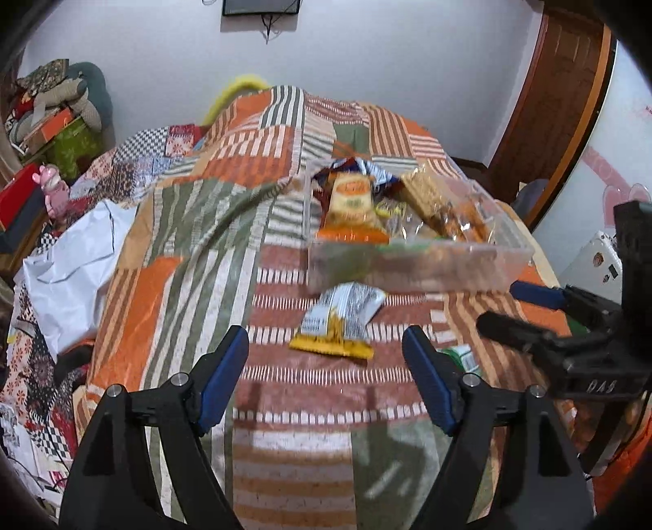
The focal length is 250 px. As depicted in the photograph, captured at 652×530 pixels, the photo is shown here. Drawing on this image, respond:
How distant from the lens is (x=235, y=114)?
607 mm

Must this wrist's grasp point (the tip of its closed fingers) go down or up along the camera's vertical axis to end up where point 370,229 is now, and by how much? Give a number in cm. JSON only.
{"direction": "up", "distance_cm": 6.0}

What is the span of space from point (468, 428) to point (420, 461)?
125mm

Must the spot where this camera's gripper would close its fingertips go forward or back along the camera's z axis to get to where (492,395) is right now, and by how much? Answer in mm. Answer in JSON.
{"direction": "back", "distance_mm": 70}

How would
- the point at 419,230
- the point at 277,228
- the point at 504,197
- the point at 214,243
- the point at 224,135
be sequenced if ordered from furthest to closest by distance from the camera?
the point at 504,197, the point at 224,135, the point at 277,228, the point at 214,243, the point at 419,230

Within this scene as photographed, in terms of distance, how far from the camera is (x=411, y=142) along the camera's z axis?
616mm

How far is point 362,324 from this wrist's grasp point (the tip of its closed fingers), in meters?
0.070

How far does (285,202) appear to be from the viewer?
328 mm

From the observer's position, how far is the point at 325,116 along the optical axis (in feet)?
1.919

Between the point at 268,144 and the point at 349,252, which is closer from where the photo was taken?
the point at 349,252

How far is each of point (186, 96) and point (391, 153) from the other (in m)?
1.262

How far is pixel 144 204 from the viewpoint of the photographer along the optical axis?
0.297 meters

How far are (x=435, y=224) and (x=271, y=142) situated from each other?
37.6cm

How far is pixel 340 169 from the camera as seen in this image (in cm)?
25.1

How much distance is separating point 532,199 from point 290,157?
5.558 ft

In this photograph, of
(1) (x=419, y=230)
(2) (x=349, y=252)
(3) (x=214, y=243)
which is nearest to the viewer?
(2) (x=349, y=252)

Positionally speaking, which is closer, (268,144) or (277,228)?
(277,228)

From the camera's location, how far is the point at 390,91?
1.333m

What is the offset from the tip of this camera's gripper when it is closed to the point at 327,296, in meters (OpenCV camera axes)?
(0.001, -0.007, 0.077)

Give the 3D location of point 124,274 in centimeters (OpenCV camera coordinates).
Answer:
(-29.1, 1.7, 27.3)

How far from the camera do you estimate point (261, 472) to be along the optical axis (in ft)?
0.395

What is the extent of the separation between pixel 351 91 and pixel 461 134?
106.6cm

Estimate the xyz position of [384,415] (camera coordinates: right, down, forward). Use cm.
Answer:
(4.3, 11.2, 15.7)

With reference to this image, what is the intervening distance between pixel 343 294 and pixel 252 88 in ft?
4.712

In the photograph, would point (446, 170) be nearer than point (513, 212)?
No

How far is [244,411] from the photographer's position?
152mm

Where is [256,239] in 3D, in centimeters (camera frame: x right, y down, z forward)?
(-7.8, -2.7, 27.4)
